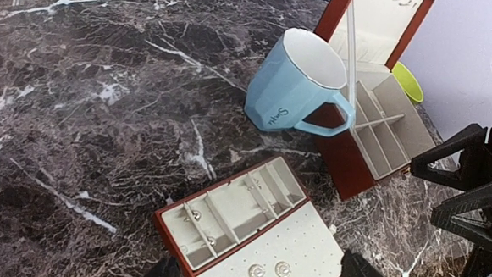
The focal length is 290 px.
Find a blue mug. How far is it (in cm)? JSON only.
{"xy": [301, 75], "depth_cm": 26.3}
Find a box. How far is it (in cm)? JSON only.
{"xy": [255, 249], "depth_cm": 24.2}
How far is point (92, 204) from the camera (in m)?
0.214
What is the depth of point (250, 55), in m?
0.422
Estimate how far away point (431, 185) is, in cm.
49.2
